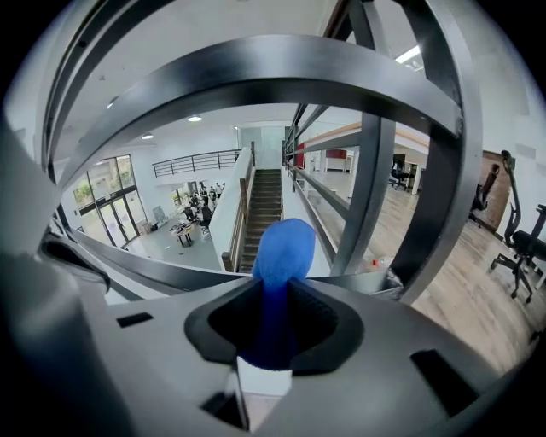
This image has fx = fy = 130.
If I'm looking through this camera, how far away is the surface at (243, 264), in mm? around 3671 mm
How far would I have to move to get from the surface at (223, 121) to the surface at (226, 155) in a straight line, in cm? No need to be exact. around 163 cm
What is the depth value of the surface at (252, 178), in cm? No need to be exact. around 536 cm
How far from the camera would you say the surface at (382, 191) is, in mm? around 211 mm
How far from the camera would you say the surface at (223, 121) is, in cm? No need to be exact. around 497 cm
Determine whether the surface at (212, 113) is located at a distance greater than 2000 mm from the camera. yes
